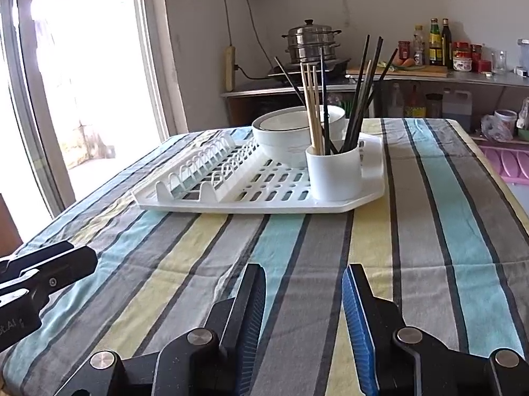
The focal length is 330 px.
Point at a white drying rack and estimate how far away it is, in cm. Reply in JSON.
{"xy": [231, 177], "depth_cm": 48.9}
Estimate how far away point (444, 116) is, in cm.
153.0
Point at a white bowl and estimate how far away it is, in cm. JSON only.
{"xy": [281, 132], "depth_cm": 47.3}
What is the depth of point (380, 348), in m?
0.077
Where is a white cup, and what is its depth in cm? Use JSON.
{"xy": [334, 175], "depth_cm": 39.0}
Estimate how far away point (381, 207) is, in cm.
40.3
